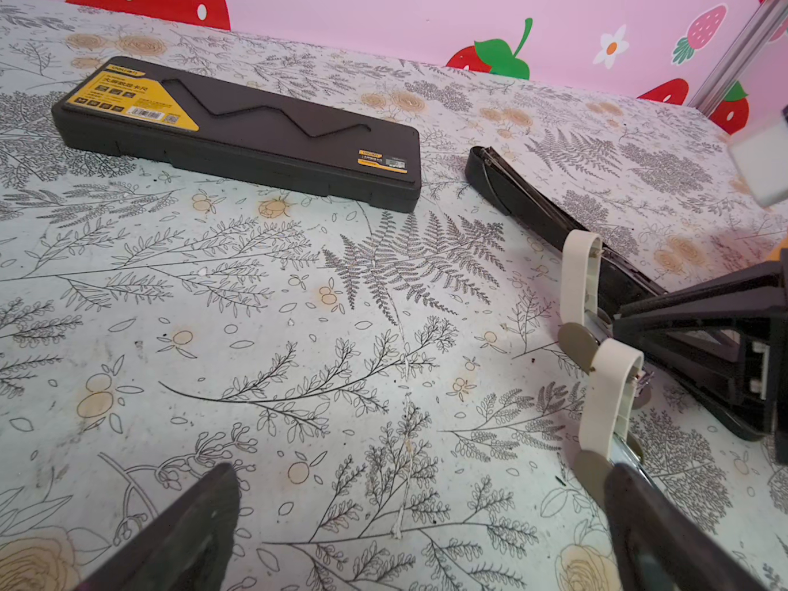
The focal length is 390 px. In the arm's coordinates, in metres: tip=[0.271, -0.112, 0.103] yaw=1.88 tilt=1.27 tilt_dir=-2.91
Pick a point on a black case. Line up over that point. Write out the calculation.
Black case: at (269, 138)
Going straight down, the gripper lands at: (365, 567)
Gap right in the picture: about -0.100 m
Gap up in the picture: about 0.232 m
Picture right, in the arm's axes = (cos(yaw), sin(yaw)) = (cos(1.88), sin(1.88)) = (-0.304, 0.953)
Picture up, in the arm's axes = (-sin(yaw), cos(yaw)) = (-0.953, -0.304)
Move = gap right * picture right + gap up * picture up = -0.100 * (-0.304, 0.953) + 0.232 * (-0.953, -0.304) = (-0.191, -0.166) m
Goal = tip + move = (0.271, -0.112) + (-0.191, -0.166) = (0.080, -0.278) m
Distance to move = sqrt((-0.191)^2 + (-0.166)^2) = 0.253 m
Lined up to begin with (within 0.02 m)? 0.253 >= 0.02, so no
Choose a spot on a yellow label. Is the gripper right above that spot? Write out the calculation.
Yellow label: at (139, 98)
Going straight down, the gripper lands at: (365, 567)
Gap right in the picture: about -0.192 m
Gap up in the picture: about 0.244 m
Picture right, in the arm's axes = (cos(yaw), sin(yaw)) = (cos(1.88), sin(1.88)) = (-0.304, 0.953)
Picture up, in the arm's axes = (-sin(yaw), cos(yaw)) = (-0.953, -0.304)
Move = gap right * picture right + gap up * picture up = -0.192 * (-0.304, 0.953) + 0.244 * (-0.953, -0.304) = (-0.174, -0.257) m
Goal = tip + move = (0.271, -0.112) + (-0.174, -0.257) = (0.097, -0.369) m
Distance to move = sqrt((-0.174)^2 + (-0.257)^2) = 0.310 m
Lined up (within 0.02 m)? 0.310 >= 0.02, so no
